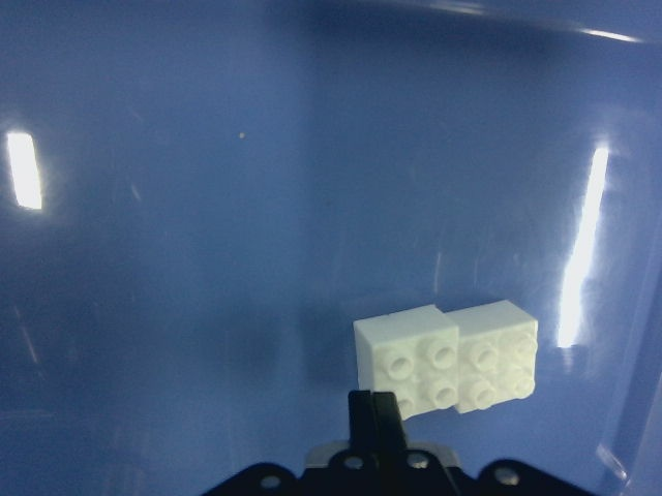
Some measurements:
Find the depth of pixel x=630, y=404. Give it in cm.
23.2 cm
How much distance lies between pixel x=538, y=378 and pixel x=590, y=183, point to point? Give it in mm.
86 mm
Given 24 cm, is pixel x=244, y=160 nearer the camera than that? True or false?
true
